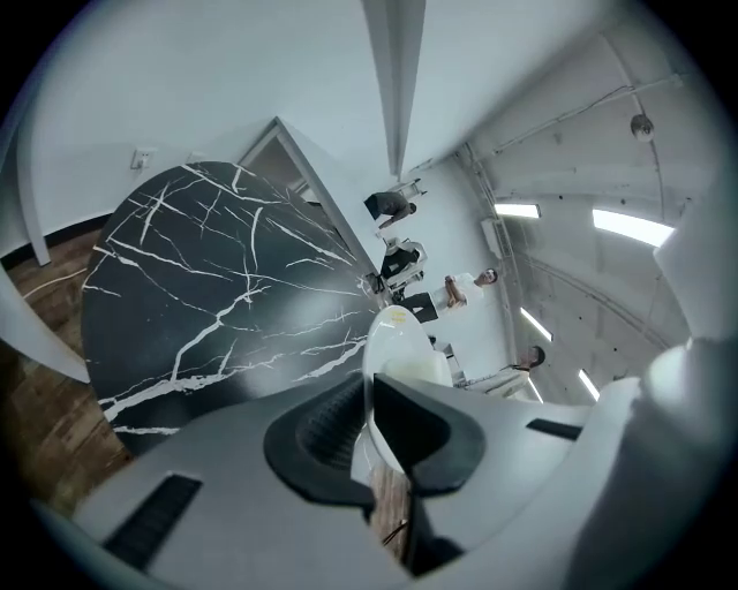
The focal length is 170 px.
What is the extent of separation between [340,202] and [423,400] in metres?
0.955

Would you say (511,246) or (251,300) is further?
(511,246)

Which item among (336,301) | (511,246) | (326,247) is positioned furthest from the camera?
(511,246)

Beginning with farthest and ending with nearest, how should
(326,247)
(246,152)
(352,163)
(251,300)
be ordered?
(352,163) > (246,152) > (326,247) > (251,300)

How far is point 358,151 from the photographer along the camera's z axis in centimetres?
150.7

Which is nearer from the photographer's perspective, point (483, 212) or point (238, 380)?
point (238, 380)

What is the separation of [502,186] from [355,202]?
3448 mm

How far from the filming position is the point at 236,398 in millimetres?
163

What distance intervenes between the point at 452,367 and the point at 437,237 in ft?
13.672

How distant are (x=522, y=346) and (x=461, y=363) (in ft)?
7.020

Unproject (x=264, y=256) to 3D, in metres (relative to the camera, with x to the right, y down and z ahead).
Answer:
(-0.198, -0.075, 0.304)

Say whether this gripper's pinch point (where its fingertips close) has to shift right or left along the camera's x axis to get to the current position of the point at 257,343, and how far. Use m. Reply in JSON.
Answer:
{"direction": "left", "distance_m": 0.167}

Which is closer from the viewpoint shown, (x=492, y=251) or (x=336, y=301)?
(x=336, y=301)

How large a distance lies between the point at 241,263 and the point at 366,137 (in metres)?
1.788

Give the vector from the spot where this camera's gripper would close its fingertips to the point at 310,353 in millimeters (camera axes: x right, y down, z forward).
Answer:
(-115, 55, 199)

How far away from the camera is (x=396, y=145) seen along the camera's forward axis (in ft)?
5.952

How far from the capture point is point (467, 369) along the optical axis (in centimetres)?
549.0

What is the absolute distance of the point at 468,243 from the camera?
4040 millimetres

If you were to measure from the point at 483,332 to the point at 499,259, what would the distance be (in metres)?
2.333

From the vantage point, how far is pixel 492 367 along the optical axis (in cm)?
533.0

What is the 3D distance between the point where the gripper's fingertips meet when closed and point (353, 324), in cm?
39.9

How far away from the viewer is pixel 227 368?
0.171 meters

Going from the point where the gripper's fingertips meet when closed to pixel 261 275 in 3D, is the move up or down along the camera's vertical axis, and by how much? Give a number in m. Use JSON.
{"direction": "up", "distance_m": 0.087}

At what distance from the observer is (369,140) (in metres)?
1.381

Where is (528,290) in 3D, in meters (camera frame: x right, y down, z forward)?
(4.206, -0.111, 3.625)

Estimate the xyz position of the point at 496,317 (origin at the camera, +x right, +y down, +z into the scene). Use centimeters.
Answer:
(393.8, 68.5, 463.8)

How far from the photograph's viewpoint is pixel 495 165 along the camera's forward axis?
8.017 feet
